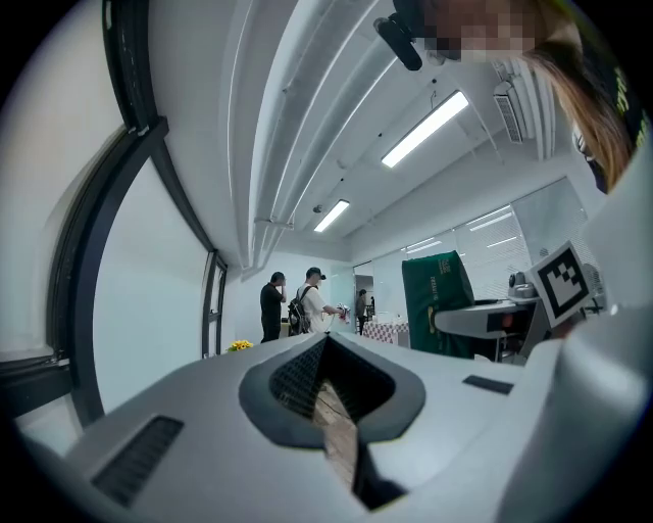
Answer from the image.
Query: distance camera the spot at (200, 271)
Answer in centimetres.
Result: approx. 139.5 centimetres
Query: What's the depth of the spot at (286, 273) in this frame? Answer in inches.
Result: approx. 152.7 inches
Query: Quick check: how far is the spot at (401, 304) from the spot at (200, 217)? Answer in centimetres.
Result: approx. 355.8 centimetres
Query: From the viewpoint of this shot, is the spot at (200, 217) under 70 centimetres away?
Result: no
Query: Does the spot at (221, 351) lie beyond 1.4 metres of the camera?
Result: yes
